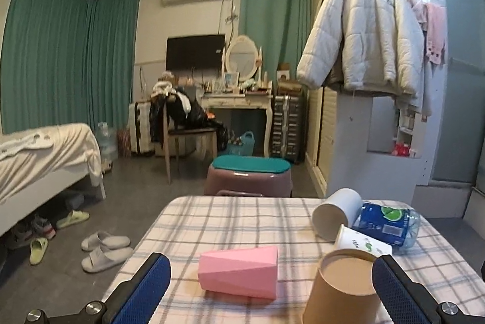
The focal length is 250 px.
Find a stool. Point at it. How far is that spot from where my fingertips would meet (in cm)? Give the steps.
Where the fingertips would meet: pixel (270, 249), depth: about 13.1 cm
Stool: pixel (232, 174), depth: about 89.4 cm
Ahead = object depth - fingertip depth = 89.4 - 13.1 = 76.3 cm
Right of the fingertips: about -14.1 cm
Down from the fingertips: about -7.5 cm
Straight-line distance = sqrt(ahead^2 + right^2 + down^2) = sqrt(76.3^2 + (-14.1)^2 + (-7.5)^2) = 78.0 cm
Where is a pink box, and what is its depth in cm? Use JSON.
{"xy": [247, 272], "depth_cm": 27.3}
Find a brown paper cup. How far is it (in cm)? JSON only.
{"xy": [338, 317], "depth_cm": 20.5}
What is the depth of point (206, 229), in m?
0.444
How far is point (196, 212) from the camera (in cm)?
49.9
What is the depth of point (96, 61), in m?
2.584
